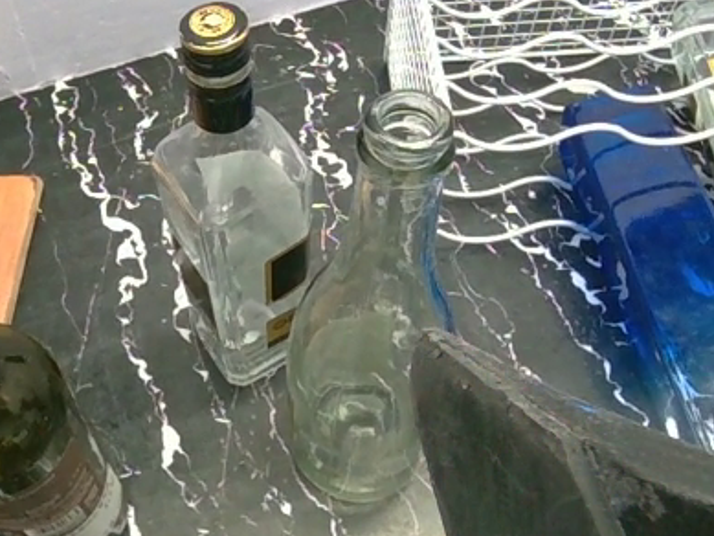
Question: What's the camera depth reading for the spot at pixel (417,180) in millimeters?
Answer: roughly 267 millimetres

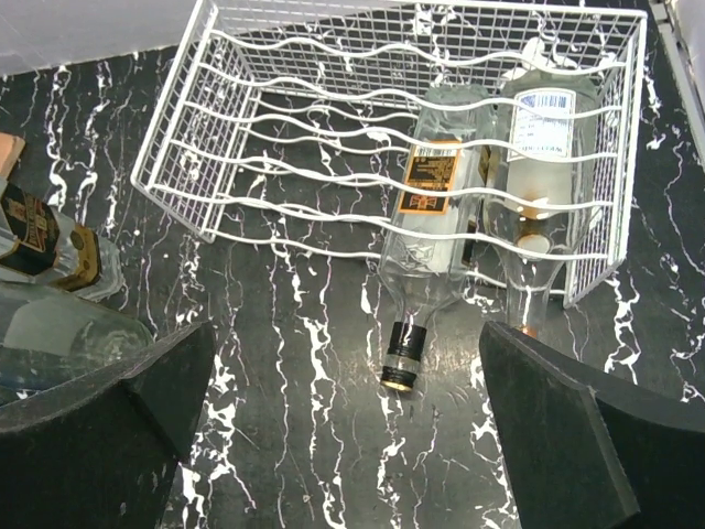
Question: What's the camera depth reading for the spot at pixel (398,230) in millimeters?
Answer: roughly 393 millimetres

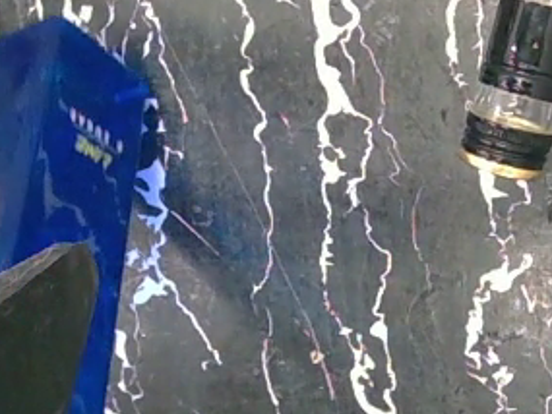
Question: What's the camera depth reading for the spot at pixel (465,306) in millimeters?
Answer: roughly 335 millimetres

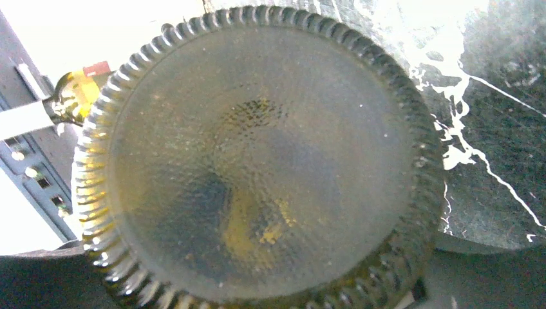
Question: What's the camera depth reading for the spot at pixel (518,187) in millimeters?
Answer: roughly 113 millimetres

